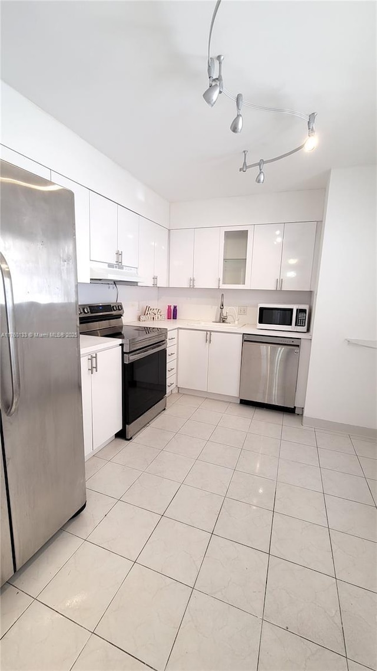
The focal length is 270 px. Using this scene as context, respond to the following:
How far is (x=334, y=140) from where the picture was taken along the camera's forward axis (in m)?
2.06

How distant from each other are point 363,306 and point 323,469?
1533 mm

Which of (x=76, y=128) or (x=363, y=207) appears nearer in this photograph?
(x=76, y=128)

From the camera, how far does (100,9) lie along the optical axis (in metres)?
1.16

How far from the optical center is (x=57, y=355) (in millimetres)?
1347

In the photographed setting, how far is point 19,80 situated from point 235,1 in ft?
4.15

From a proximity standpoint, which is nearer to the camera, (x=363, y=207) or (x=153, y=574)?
(x=153, y=574)

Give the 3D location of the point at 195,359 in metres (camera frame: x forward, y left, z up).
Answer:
(3.51, -0.10, -0.32)

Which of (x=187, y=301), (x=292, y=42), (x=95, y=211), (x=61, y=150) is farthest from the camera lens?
(x=187, y=301)

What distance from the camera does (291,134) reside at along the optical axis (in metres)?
2.01

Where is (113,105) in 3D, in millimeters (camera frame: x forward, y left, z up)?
(1744, 486, 1488)

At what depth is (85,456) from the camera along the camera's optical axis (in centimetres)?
219

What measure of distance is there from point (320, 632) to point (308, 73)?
2.66 meters

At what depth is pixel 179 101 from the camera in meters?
1.68

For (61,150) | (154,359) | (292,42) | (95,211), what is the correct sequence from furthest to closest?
(154,359) → (95,211) → (61,150) → (292,42)

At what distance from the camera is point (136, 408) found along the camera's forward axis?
258cm

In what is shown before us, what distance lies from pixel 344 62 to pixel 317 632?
2654 mm

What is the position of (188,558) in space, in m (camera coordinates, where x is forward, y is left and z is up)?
(1.42, 0.00, -1.17)

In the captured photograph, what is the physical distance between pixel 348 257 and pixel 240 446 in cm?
206

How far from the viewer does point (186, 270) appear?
3.75 m

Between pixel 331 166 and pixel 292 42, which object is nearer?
pixel 292 42

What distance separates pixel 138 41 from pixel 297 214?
2.37m

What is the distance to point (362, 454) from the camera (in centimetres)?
243
